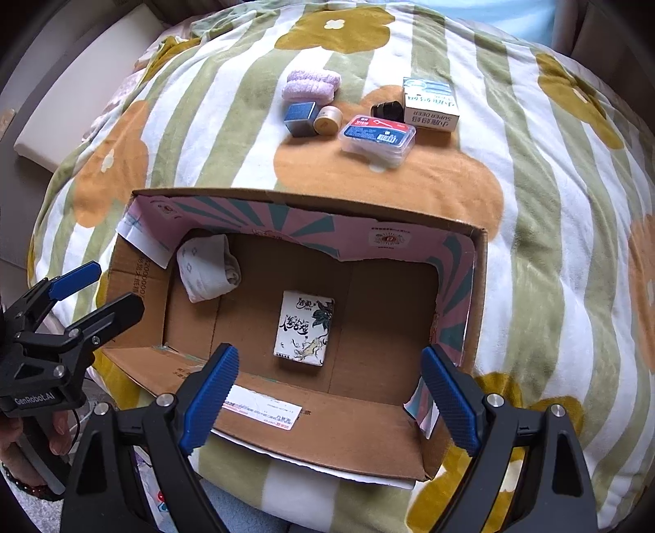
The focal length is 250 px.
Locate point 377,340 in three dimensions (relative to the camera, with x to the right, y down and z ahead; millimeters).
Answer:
(45, 68, 214)

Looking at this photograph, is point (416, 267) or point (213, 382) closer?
point (213, 382)

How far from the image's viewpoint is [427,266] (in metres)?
0.216

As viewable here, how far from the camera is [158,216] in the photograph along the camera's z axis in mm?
211

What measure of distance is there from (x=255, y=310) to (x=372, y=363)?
0.122 meters

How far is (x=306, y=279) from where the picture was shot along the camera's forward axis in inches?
9.29

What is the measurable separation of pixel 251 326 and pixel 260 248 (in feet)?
0.256

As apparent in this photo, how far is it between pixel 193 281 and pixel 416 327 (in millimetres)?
217

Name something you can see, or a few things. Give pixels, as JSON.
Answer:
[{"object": "open cardboard box", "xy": [369, 435]}, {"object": "dark blue cube", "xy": [301, 117]}, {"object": "white carton", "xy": [430, 103]}, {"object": "small round tin", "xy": [328, 119]}, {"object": "red-blue label", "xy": [379, 133]}, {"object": "printed tissue pack", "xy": [305, 328]}]

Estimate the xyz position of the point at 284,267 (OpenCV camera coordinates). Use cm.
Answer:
(-4.1, 0.4, 24.1)

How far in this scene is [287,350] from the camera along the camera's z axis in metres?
0.203

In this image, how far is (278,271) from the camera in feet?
0.793

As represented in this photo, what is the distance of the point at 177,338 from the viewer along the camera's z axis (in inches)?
9.49

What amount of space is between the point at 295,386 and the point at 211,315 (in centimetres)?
11.4

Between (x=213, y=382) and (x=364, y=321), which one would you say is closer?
(x=213, y=382)

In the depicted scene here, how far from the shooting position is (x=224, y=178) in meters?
0.256

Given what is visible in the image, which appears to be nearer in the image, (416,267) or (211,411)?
(211,411)

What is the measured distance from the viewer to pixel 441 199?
21.5 centimetres
